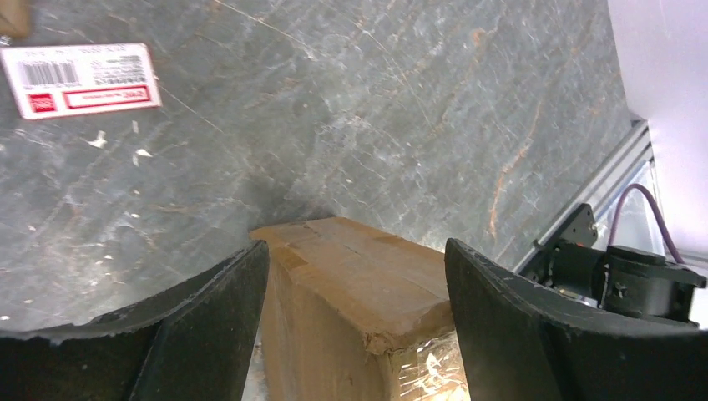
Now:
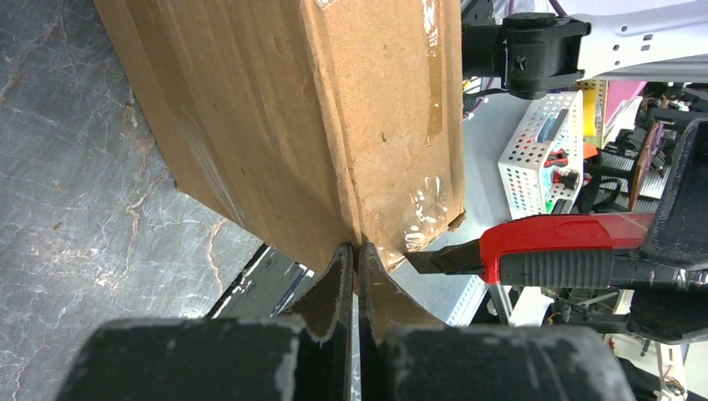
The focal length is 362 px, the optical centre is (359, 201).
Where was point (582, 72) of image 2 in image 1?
[695, 325]
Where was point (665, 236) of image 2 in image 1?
out of view
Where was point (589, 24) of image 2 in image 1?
[704, 278]
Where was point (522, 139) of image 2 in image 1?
hidden
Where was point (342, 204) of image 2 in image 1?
out of view
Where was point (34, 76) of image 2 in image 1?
hidden
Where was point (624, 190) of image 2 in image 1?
out of view
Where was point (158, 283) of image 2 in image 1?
out of view
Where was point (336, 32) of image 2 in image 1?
out of view
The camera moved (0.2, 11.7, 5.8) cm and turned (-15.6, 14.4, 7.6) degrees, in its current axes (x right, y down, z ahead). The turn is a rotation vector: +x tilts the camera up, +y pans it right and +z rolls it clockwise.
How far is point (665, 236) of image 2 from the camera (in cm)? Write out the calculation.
In image 1: out of view, so can't triangulate
Estimated depth ~ 10.9 cm
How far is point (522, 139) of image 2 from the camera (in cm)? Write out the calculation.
In image 1: hidden, so can't triangulate
Estimated depth ~ 67.9 cm
